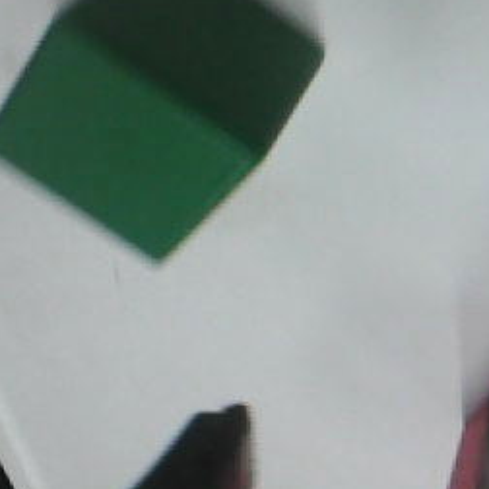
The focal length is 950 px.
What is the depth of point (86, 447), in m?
0.37
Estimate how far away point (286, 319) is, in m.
0.28
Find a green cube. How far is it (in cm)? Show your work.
Pixel: (165, 84)
Edges: (51, 25), (259, 160)
Apparent size = sqrt((259 - 51)**2 + (160 - 25)**2) = 248 px
Actual size ~ 4.6 cm
Distance = focal length * actual size / apparent size = 950 * 4.6 / 248 = 17.6 cm
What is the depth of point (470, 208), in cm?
23.5
